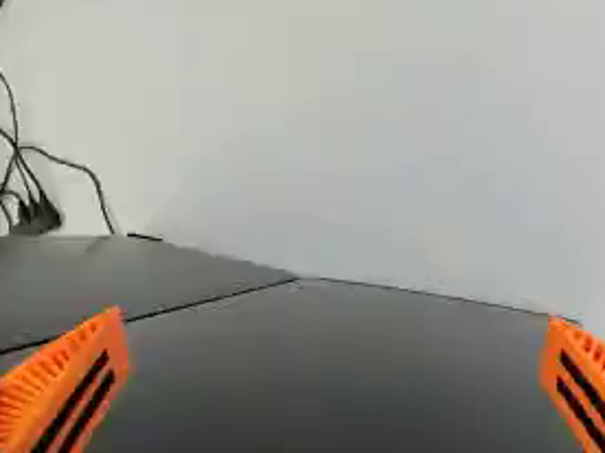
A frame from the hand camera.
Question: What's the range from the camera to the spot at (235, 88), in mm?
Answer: It's roughly 1056 mm from the lens.

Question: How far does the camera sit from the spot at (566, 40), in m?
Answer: Estimated at 0.831 m.

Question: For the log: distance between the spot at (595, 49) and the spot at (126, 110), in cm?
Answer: The distance is about 92.1 cm.

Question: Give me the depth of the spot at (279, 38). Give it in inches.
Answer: About 40.2 in.

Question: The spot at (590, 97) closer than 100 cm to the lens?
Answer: yep

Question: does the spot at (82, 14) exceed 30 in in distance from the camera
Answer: yep

